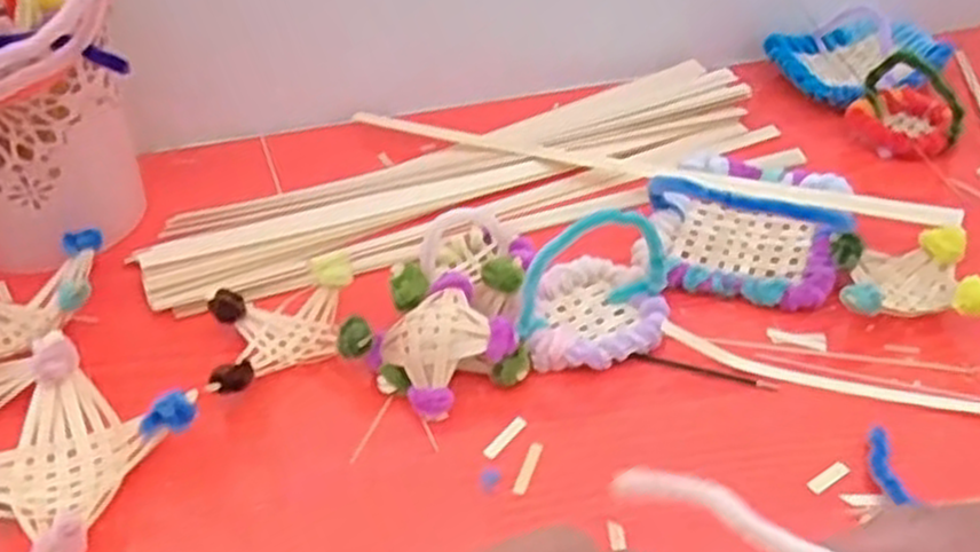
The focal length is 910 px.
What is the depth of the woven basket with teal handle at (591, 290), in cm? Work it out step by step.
Edge pixels: (600, 210), (600, 370)
Real size ≈ 7.0 cm
Size in pixels = 370 − 210 = 160 px
Distance = focal length × real size / size in pixels = 910 × 7.0 / 160 = 39.8 cm
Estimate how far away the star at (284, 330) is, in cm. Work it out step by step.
Edge pixels: (208, 310), (352, 264)
Real size ≈ 6.8 cm
Size in pixels = √((352 − 208)² + (310 − 264)²) = 151 px
Distance = focal length × real size / size in pixels = 910 × 6.8 / 151 = 41.0 cm
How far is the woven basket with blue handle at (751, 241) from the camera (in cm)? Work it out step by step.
Edge pixels: (650, 218), (854, 219)
Real size ≈ 10.0 cm
Size in pixels = √((854 − 650)² + (219 − 218)²) = 204 px
Distance = focal length × real size / size in pixels = 910 × 10.0 / 204 = 44.6 cm
